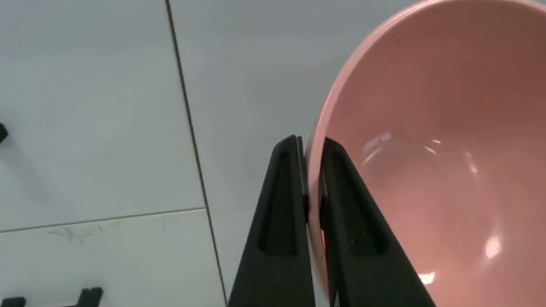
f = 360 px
Check if the glossy pink bowl at column 483, row 133 is closer to camera than the surface at column 145, row 104. (yes/no)
Answer:
yes
What's the camera depth reading for the surface at column 481, row 221? Roughly is fine.
Answer:
167 millimeters
In terms of depth, which comes first from the camera: the surface at column 344, row 179 or the surface at column 1, row 225?
Answer:
the surface at column 344, row 179
I'm trying to tell which is farther from the camera, the surface at column 229, row 249 or the surface at column 365, row 246.
Answer:
the surface at column 229, row 249
is the camera less than 600 millimeters away from the surface at column 126, row 263
(yes/no)
Answer:
yes
